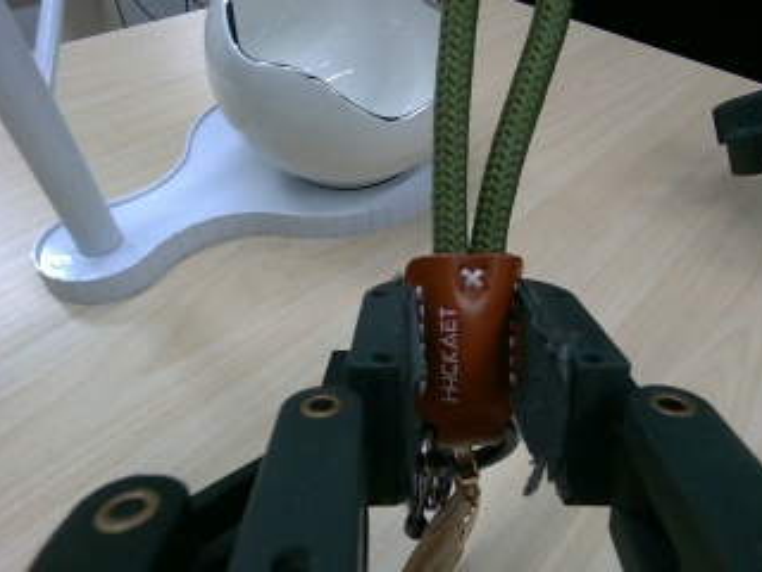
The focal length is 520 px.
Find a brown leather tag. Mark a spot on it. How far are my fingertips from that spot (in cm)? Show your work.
Where the fingertips would meet: pixel (468, 320), depth ≈ 11.4 cm
Brown leather tag: pixel (463, 282), depth ≈ 9.3 cm
Forward = object depth - fingertip depth = 9.3 - 11.4 = -2.1 cm
Right of the fingertips ≈ -0.3 cm
Down from the fingertips ≈ -0.8 cm
Total distance = √(forward² + right² + down²) = √((-2.1)² + (-0.3)² + (-0.8)²) = 2.3 cm
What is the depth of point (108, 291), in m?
0.24
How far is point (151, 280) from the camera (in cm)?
24.7
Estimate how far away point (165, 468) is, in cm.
18.7
